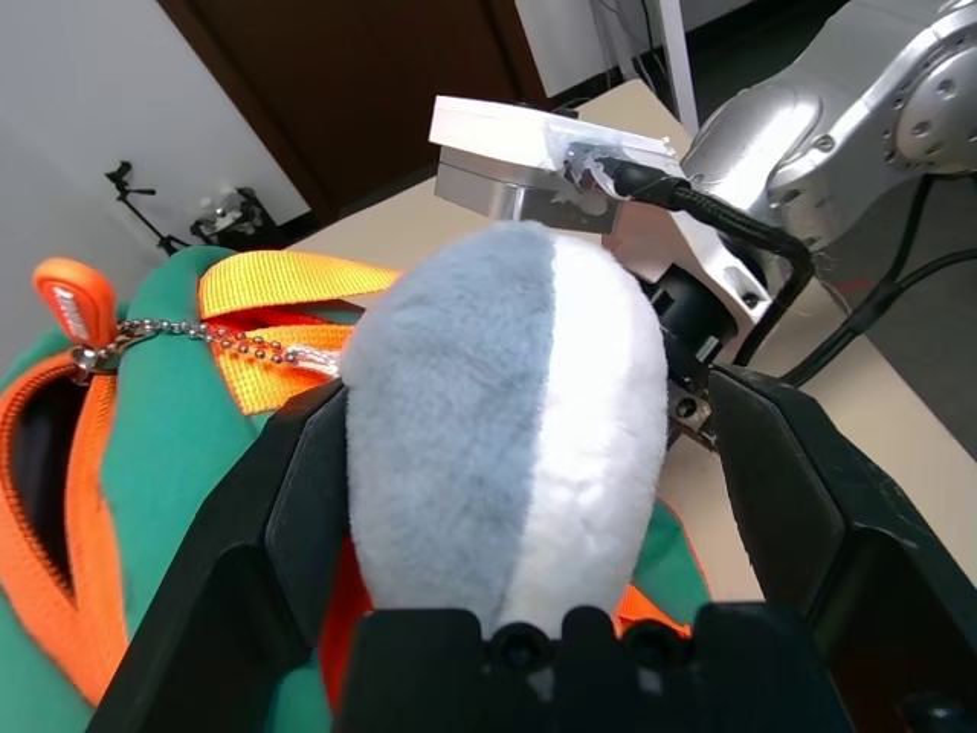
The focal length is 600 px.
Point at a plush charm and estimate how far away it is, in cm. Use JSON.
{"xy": [504, 373], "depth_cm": 10.0}
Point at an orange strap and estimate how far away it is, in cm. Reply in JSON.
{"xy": [252, 281], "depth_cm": 16.3}
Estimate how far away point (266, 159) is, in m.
1.992
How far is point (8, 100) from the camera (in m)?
1.719
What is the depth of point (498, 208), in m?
0.161
